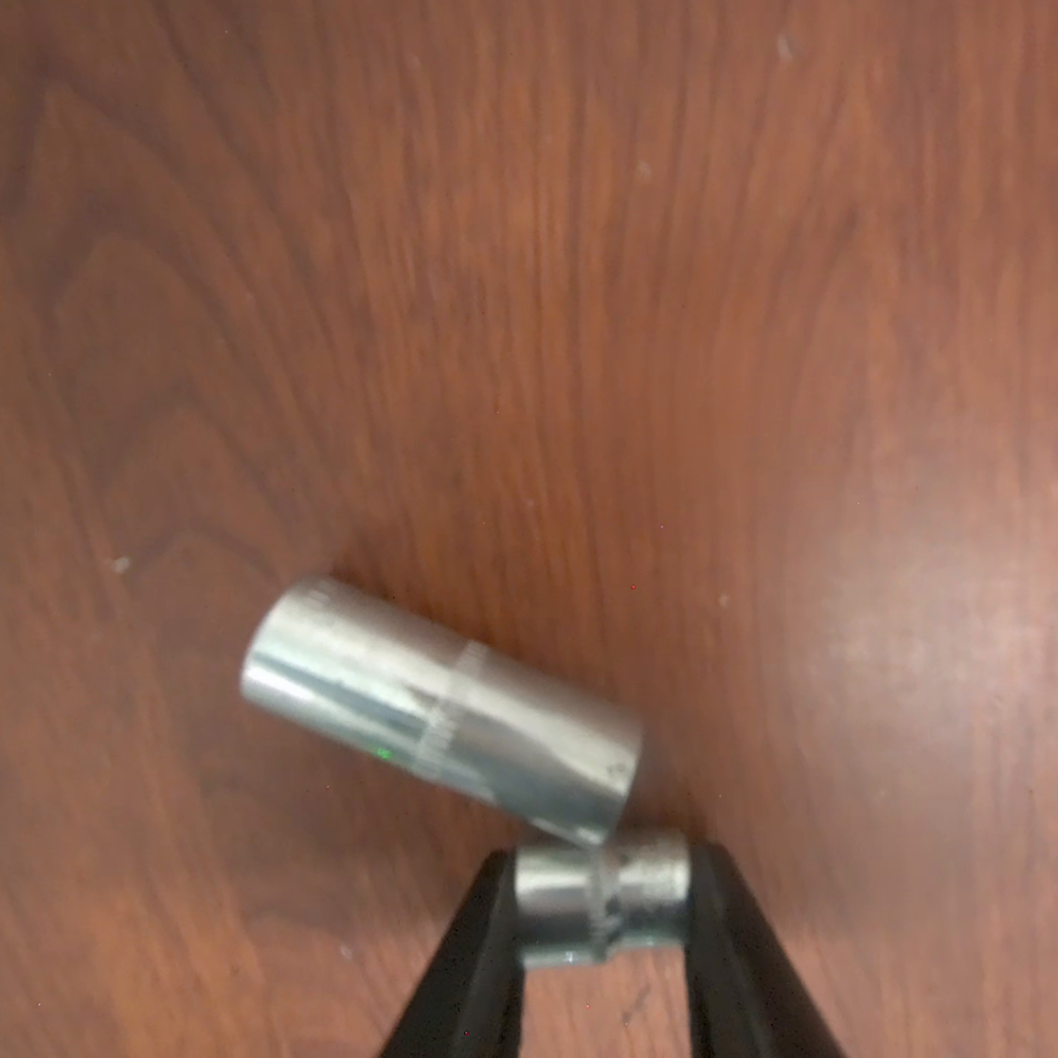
To bring the longer socket near (439, 710) horizontally closer to the short silver socket near (607, 906), is moving it rightward in the image the wrong way?
=> no
If someone who confuses left with right were asked to point at the object on the right here, which would they point at, the longer socket near (439, 710) or the short silver socket near (607, 906)?
=> the longer socket
